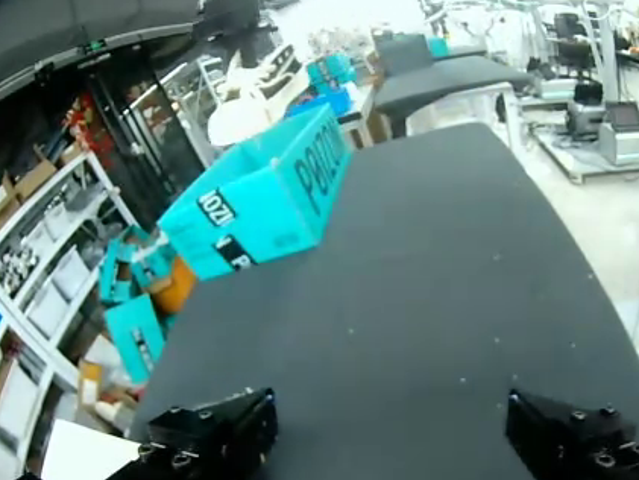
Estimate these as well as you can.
Query: distance from camera to pixel (126, 303)?
Result: Somewhere near 138.8 centimeters.
Query: I'm wondering how far pixel (126, 303) is from pixel (141, 202).
Result: I get 164.2 centimeters.
Query: depth of pixel (141, 202)
Result: Around 270.8 centimeters.
